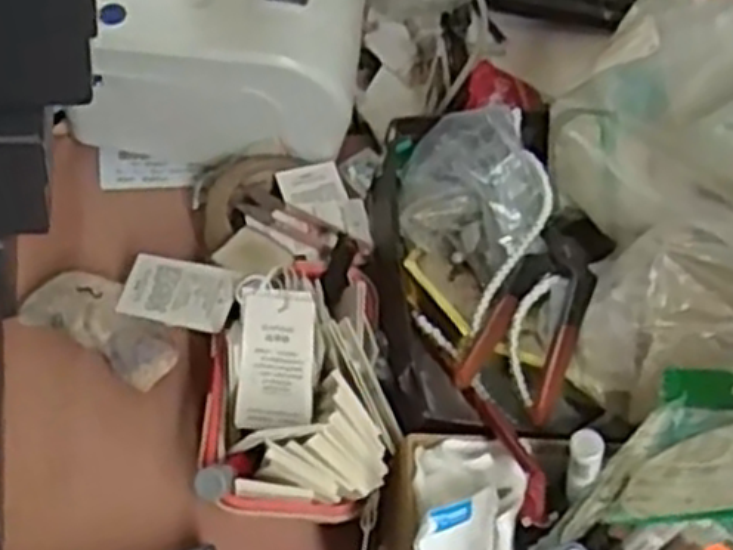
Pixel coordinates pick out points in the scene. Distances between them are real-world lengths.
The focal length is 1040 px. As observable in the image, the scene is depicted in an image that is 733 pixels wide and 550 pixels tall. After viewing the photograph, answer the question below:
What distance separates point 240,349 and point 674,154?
0.903 feet

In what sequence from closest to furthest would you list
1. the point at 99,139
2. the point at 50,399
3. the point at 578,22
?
1. the point at 50,399
2. the point at 99,139
3. the point at 578,22

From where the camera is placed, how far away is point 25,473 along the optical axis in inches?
24.06

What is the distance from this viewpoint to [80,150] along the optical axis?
750 mm

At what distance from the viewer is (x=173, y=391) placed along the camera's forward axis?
0.647m

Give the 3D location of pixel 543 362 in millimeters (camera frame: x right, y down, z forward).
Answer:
(96, 49, 600)

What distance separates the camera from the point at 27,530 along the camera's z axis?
23.45 inches

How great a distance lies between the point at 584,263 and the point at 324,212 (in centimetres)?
17.1

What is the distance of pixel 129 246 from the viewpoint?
0.718 metres

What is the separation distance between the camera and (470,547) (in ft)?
1.794

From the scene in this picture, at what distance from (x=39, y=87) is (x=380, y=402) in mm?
254

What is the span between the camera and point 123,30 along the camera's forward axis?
0.647 meters

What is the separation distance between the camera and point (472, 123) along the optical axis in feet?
2.138

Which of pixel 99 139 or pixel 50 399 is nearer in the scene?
pixel 50 399

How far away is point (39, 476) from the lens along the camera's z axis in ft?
2.004

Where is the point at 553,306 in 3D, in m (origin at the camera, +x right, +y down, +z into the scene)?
(0.105, 0.018, 0.623)

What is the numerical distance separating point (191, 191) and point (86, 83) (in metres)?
0.219

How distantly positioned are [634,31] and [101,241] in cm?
37.5

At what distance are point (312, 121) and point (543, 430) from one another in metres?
0.263

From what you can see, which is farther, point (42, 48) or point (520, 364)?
point (520, 364)

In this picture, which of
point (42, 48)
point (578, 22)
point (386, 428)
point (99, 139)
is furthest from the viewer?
point (578, 22)

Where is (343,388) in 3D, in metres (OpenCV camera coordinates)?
(-0.014, 0.061, 0.572)
